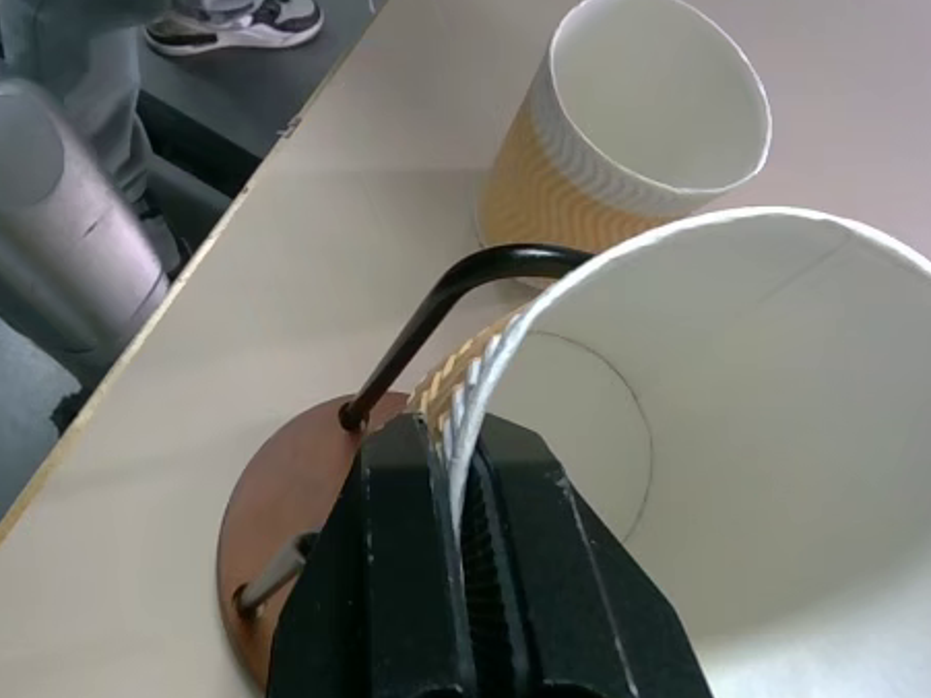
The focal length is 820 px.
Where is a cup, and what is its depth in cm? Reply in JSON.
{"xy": [643, 118], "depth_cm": 27.7}
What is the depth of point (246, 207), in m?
0.288
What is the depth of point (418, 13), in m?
0.341
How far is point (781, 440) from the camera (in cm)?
11.8
